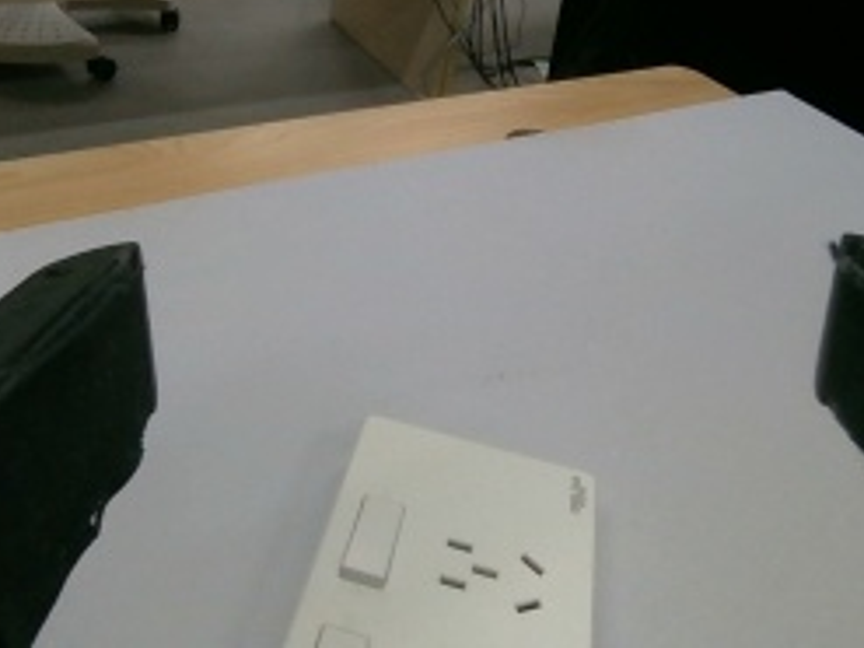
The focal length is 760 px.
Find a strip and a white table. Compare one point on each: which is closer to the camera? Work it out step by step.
Strip: at (452, 558), depth ≈ 23.5 cm
White table: at (641, 264), depth ≈ 41.8 cm
Comparison: 23.5 < 41.8
Answer: strip
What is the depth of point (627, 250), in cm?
42.7
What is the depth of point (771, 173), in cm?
52.5
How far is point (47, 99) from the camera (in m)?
1.69
